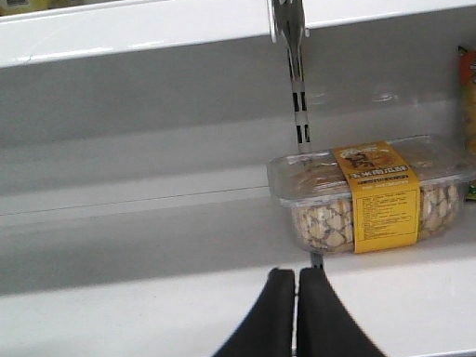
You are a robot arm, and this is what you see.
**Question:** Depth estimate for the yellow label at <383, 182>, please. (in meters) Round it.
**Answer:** 0.49 meters

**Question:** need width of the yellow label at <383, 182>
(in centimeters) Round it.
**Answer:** 7 centimeters

